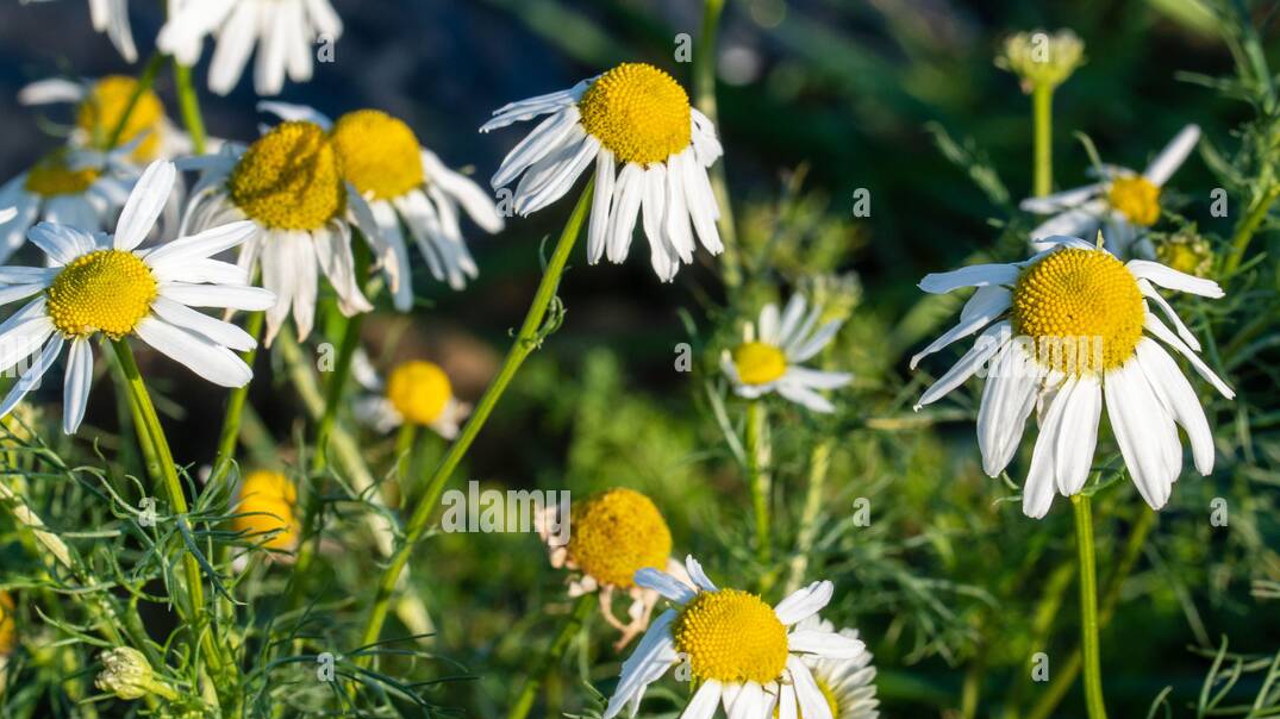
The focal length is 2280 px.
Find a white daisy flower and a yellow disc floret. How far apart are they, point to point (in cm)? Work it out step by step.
White daisy flower: at (117, 302), depth ≈ 23.4 cm
Yellow disc floret: at (1079, 312), depth ≈ 23.7 cm
Difference in the image plane ≈ 9.9 cm
Depth difference = 23.7 − 23.4 = 0.3 cm
Straight-line distance = √(difference in the image plane² + depth difference²) = √(9.9² + 0.3²) = 9.9 cm
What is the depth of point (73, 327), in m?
0.234
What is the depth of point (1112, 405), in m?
0.238
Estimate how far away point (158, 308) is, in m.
0.237
